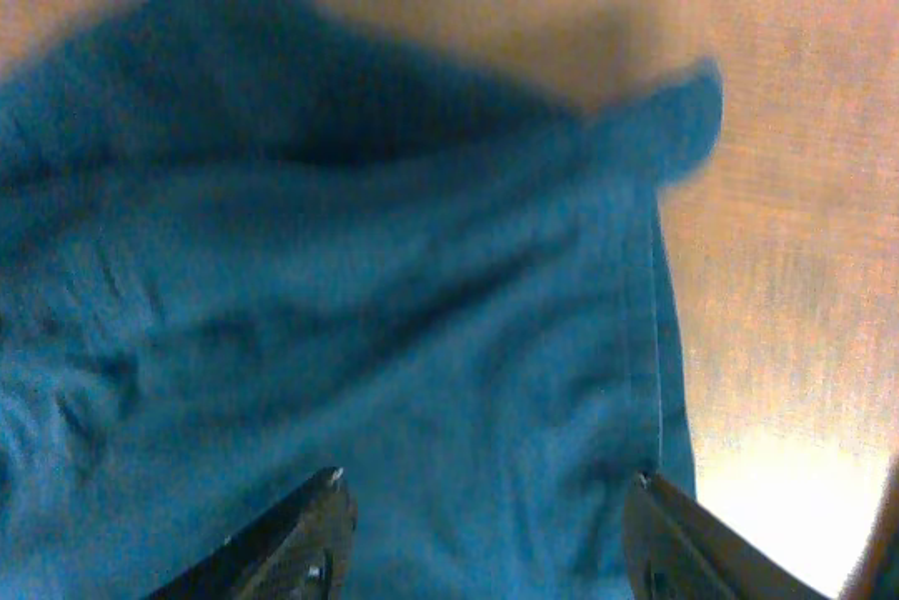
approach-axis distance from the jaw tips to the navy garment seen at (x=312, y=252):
5.7 in
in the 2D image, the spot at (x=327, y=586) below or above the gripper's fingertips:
below
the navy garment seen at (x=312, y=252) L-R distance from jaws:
3.0 in left
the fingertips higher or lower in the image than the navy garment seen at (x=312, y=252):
lower
